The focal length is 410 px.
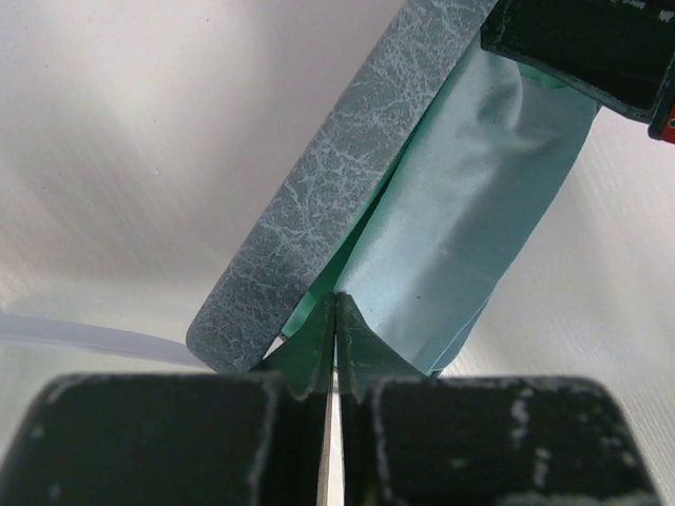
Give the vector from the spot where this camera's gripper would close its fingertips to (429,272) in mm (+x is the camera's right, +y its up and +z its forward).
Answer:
(41, 10, 30)

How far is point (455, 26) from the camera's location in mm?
89

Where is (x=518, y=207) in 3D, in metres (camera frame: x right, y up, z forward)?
(0.078, 0.021, 0.180)

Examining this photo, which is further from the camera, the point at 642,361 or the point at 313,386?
the point at 642,361

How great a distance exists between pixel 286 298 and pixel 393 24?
63mm

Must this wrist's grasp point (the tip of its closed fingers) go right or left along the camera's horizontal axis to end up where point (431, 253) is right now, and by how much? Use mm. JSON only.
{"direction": "right", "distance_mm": 41}

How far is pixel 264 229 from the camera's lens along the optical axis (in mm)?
86

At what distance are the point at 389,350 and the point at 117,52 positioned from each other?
0.142m

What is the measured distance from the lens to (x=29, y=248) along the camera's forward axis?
0.485 ft

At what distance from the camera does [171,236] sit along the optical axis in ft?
0.517

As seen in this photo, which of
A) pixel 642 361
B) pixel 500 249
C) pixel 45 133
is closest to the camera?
pixel 45 133

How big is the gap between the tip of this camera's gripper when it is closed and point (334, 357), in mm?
55

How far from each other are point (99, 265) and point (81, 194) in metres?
0.027

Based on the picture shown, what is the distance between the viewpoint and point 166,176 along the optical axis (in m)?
0.155

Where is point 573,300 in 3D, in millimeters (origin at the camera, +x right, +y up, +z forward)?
(113, -22, 197)

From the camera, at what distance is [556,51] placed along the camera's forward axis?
12.8cm

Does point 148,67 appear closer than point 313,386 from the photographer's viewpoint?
No

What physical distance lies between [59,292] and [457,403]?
16.4 centimetres

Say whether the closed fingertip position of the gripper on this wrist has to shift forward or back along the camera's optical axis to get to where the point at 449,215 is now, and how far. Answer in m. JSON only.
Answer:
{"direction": "forward", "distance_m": 0.027}

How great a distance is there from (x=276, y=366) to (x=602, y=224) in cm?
18.2

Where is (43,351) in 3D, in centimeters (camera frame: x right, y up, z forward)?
(-11.0, -3.6, 15.2)

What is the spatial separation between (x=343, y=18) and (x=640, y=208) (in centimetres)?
16.7

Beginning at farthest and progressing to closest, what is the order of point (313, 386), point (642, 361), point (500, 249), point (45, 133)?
point (642, 361) → point (500, 249) → point (45, 133) → point (313, 386)

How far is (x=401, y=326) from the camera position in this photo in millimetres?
180

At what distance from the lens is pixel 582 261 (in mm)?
196

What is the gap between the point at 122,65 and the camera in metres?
0.149

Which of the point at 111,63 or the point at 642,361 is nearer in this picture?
the point at 111,63
